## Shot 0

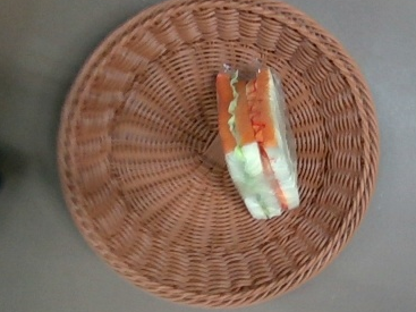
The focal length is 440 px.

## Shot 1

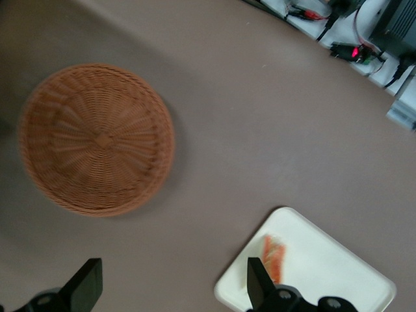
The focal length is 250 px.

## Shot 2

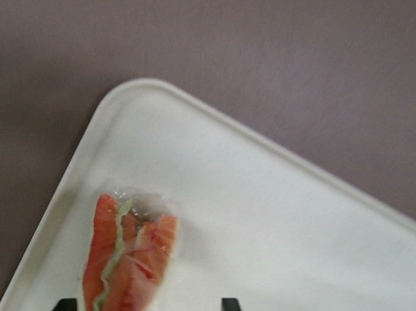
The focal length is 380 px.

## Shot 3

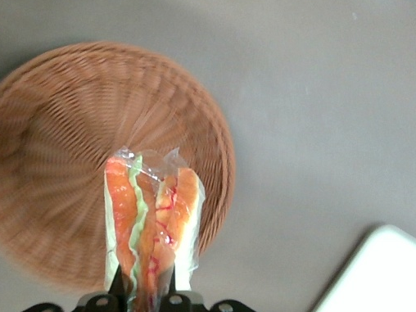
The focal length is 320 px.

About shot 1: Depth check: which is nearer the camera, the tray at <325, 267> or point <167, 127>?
Point <167, 127>
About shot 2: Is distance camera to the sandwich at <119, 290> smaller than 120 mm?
No
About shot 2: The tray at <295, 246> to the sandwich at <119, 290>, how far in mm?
129 mm
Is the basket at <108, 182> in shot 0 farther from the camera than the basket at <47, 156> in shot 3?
Yes
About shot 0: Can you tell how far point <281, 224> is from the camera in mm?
457 mm
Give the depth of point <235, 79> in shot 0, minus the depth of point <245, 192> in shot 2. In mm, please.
143 mm
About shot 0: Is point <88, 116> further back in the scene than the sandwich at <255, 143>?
Yes
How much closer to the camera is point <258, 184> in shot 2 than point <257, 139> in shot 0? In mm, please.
65 mm
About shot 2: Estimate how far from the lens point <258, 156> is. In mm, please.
256 mm
